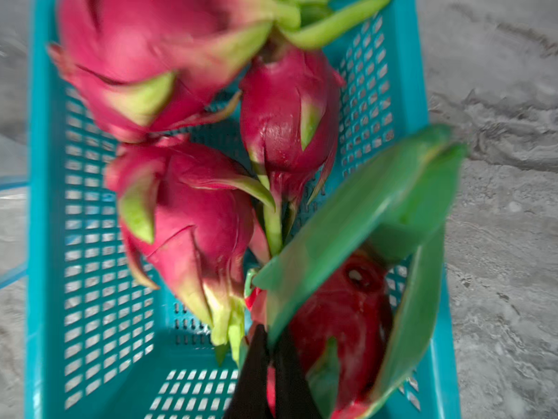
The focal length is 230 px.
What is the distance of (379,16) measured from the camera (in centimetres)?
16.4

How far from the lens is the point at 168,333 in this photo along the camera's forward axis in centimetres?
25.4

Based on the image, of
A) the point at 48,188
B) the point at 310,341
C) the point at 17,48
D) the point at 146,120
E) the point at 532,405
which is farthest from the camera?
the point at 17,48

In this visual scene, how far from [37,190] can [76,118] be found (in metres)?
0.060

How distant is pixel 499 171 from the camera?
253 mm

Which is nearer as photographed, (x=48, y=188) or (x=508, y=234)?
(x=48, y=188)

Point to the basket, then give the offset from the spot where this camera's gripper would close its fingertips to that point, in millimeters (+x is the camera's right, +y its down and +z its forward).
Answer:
(46, 218), offset (-157, -44, 60)

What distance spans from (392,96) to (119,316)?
28.8 centimetres

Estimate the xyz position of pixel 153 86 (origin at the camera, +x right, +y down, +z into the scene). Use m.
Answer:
(-0.068, -0.062, 0.125)

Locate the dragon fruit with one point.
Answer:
(342,319)

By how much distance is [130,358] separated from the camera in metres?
0.220

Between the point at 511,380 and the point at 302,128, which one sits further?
the point at 511,380

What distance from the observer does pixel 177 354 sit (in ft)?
0.788

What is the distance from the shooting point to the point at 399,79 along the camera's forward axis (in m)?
0.151

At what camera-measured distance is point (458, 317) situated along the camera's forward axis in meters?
0.246

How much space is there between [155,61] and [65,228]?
133 millimetres

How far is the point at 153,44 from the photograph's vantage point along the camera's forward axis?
11.6 cm

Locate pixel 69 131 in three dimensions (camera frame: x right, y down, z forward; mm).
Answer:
(-162, -56, 176)

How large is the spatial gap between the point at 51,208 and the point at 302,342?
0.188 m
